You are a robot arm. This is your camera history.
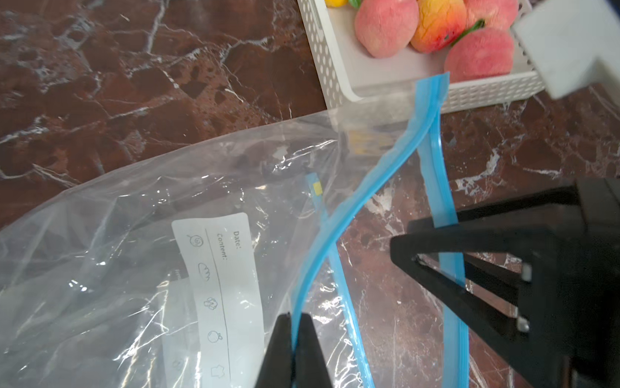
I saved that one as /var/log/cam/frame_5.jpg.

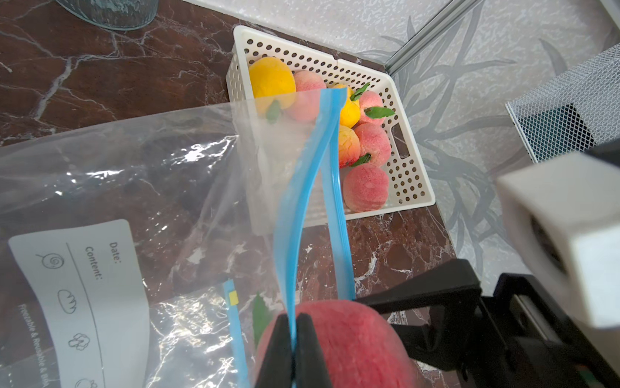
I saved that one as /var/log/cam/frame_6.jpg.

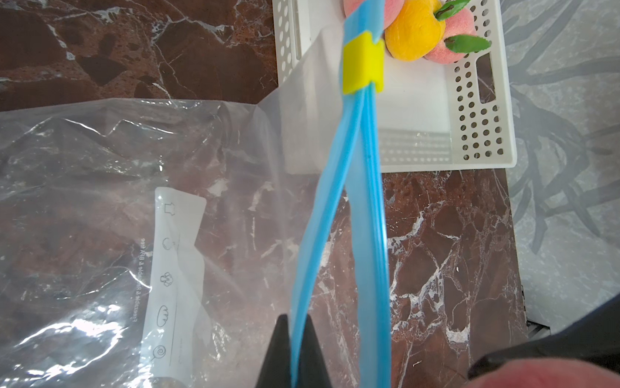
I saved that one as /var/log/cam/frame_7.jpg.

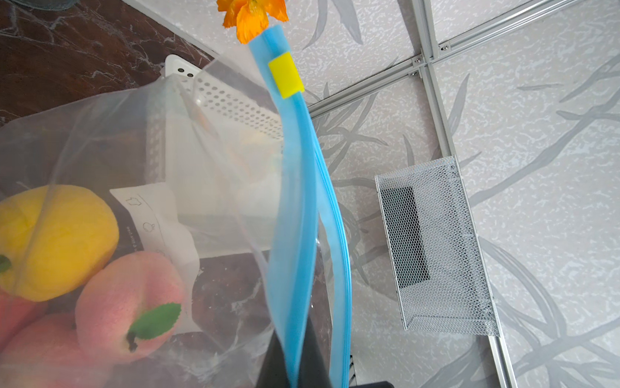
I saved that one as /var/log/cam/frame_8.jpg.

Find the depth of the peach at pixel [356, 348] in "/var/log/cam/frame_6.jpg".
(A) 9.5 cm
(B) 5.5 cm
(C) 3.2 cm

A

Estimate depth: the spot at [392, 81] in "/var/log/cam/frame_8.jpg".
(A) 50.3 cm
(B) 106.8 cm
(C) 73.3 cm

C

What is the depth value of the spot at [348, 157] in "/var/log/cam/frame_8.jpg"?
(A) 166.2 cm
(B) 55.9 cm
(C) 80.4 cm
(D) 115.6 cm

C

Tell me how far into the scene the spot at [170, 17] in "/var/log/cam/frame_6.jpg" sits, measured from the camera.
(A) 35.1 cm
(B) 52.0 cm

A

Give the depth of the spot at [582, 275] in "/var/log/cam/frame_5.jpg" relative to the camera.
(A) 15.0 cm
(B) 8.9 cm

B

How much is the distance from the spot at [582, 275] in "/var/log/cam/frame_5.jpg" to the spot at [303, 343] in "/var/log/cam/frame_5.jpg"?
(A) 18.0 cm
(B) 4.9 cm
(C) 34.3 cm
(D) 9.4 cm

D

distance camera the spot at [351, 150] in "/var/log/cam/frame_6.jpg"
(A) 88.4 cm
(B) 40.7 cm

B

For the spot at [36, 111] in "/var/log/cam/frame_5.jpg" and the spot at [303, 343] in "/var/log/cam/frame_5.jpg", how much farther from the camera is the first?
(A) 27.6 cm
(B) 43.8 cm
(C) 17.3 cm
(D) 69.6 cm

C

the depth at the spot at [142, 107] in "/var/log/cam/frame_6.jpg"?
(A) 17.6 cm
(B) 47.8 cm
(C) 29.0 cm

C

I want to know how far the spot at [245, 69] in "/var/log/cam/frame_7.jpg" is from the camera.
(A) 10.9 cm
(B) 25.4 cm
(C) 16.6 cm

B

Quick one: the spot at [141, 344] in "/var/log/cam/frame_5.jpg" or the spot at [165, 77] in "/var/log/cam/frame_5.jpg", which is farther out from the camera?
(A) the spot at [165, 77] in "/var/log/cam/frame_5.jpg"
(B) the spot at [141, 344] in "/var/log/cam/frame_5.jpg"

A

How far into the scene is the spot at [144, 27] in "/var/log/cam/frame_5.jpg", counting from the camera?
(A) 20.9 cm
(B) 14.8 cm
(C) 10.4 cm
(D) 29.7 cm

D

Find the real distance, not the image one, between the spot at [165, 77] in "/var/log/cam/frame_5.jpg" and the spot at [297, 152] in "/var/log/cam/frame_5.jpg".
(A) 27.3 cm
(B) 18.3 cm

B

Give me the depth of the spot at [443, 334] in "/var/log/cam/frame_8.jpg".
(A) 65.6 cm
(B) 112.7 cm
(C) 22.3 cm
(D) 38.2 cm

A

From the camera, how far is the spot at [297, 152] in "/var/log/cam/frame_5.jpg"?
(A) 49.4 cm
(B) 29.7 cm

B

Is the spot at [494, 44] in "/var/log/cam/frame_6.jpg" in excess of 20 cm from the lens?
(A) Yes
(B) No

A

